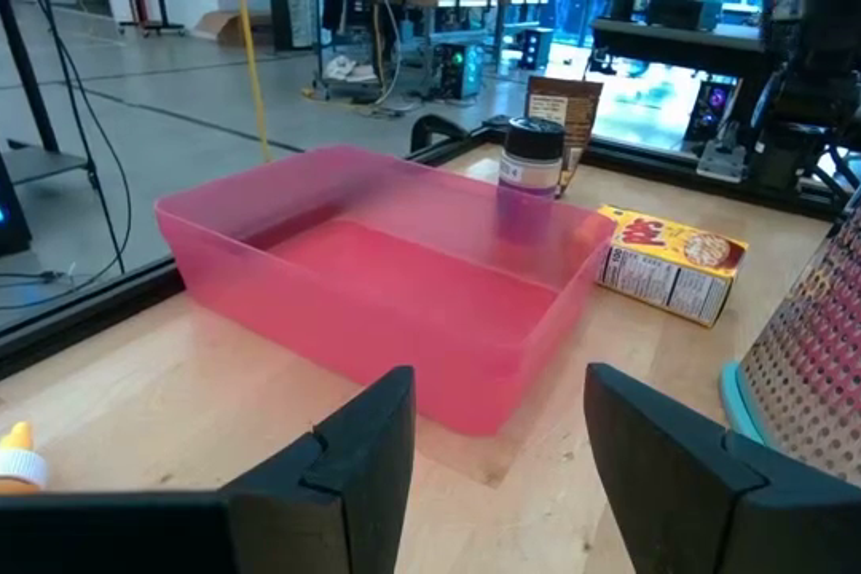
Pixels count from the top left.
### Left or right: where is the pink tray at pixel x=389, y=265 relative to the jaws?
left

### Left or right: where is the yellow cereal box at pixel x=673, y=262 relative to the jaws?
right

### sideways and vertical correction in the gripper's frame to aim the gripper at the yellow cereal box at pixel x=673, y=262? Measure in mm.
right by 146 mm and down by 48 mm

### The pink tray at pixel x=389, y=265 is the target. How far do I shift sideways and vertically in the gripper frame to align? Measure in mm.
left by 59 mm and down by 65 mm

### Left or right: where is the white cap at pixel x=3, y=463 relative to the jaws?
left

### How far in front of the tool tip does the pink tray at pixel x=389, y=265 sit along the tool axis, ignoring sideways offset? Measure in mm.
299 mm

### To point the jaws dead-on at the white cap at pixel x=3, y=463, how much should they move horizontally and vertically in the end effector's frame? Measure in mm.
left by 180 mm and down by 72 mm

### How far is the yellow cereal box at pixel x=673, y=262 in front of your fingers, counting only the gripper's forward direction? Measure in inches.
9.9 in

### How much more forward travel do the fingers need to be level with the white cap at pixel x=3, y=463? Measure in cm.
6.3 cm

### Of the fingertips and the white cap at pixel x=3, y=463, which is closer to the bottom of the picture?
the white cap at pixel x=3, y=463

